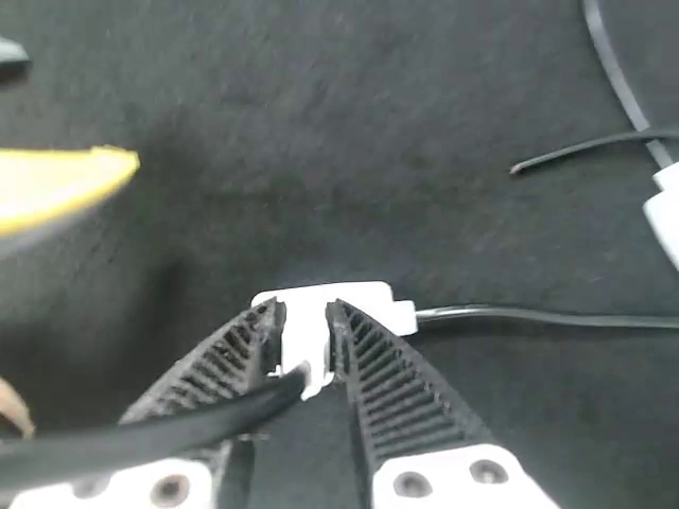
Which one is less deep in the scene, the white socket block at (320, 319) or pixel (560, 243)? Answer in JSON.
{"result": "white socket block at (320, 319)"}

Need depth of pixel (360, 199) from the camera. Report lengths in meters. Answer in JSON.
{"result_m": 0.181}

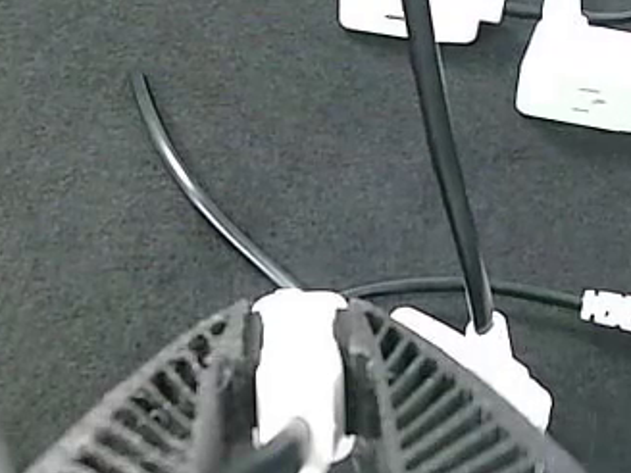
Which one is less deep in the scene, the white plug at (299, 393) or pixel (349, 116)? Answer in JSON.
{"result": "white plug at (299, 393)"}

Need depth of pixel (245, 110) from the camera. Report lengths in meters. Answer in JSON.
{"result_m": 0.280}

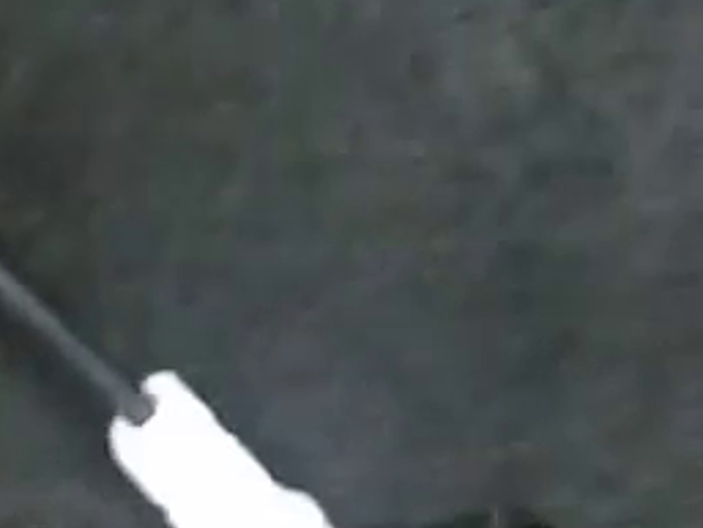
Need depth of pixel (272, 56) from the camera. Report lengths in meters. Answer in JSON.
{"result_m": 0.098}

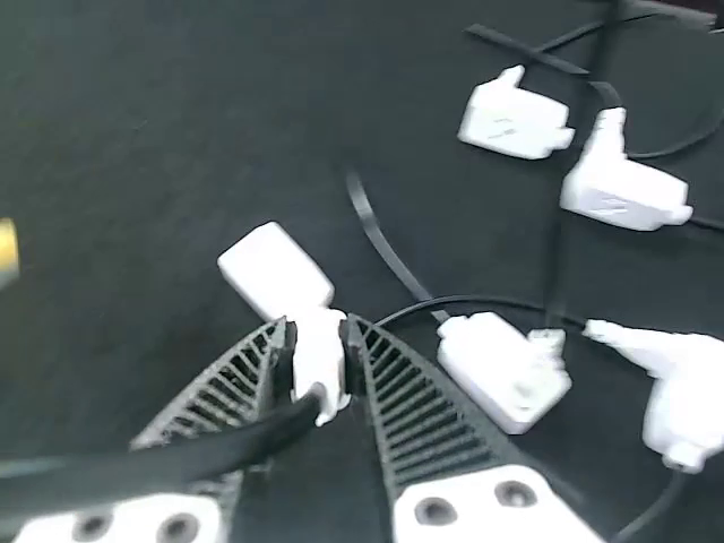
Need depth of pixel (690, 160) from the camera. Report lengths in meters. Answer in JSON.
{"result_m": 0.286}

